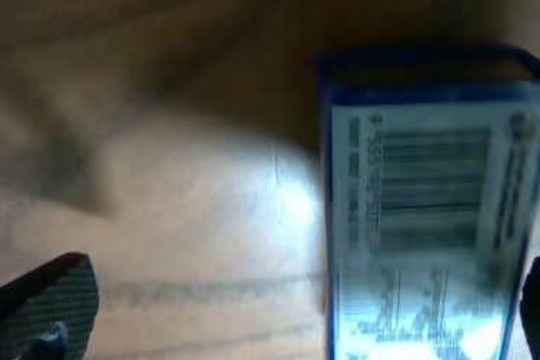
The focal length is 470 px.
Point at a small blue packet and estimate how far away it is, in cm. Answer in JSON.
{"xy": [436, 117], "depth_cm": 7.1}
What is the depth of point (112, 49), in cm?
9.1
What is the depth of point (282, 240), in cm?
11.0
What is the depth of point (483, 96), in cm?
7.0
